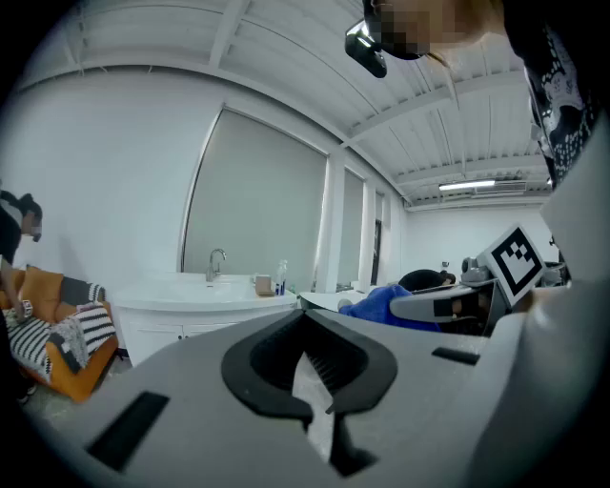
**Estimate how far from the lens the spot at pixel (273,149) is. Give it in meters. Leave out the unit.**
1.50

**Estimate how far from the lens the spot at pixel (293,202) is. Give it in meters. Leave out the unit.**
1.68

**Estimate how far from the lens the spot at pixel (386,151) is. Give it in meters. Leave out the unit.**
2.05

